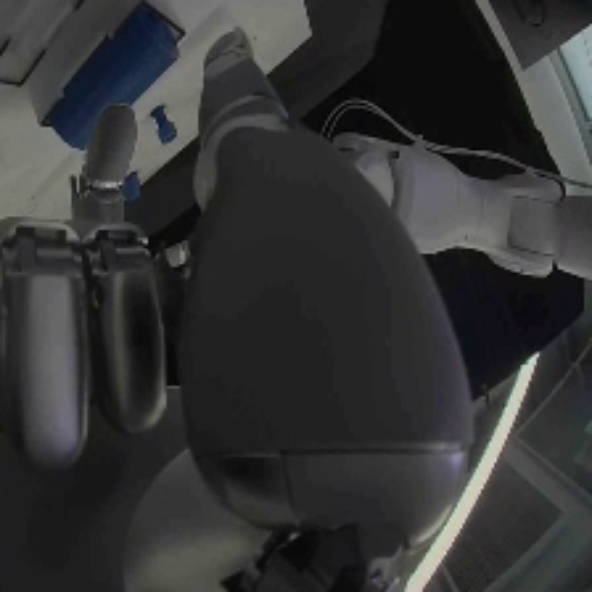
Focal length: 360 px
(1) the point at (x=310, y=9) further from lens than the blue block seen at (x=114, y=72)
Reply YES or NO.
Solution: YES.
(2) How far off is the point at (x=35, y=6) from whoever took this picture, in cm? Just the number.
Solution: 8.1
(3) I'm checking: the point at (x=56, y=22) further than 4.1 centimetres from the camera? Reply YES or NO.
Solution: YES.
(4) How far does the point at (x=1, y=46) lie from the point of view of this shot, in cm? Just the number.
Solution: 8.3
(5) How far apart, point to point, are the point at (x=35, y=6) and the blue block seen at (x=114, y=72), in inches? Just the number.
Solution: 1.6
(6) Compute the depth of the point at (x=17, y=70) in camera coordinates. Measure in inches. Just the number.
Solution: 3.8
